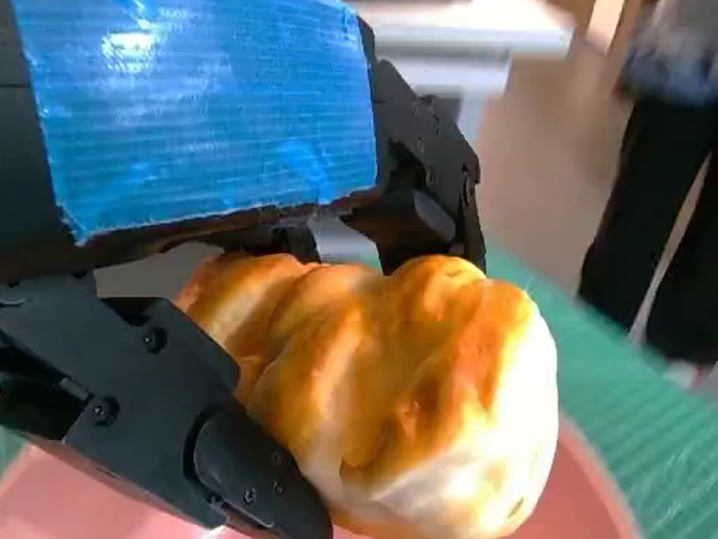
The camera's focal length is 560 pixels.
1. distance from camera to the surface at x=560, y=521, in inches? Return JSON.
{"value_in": 7.7}
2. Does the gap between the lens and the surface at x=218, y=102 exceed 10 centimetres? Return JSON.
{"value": false}
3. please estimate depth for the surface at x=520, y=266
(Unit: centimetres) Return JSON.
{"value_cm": 46.0}
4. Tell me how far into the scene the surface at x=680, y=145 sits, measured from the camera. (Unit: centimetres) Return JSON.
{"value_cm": 97.8}
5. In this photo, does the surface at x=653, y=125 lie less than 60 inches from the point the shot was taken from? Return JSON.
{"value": true}
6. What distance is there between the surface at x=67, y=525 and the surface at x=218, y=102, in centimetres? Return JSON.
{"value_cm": 18.0}
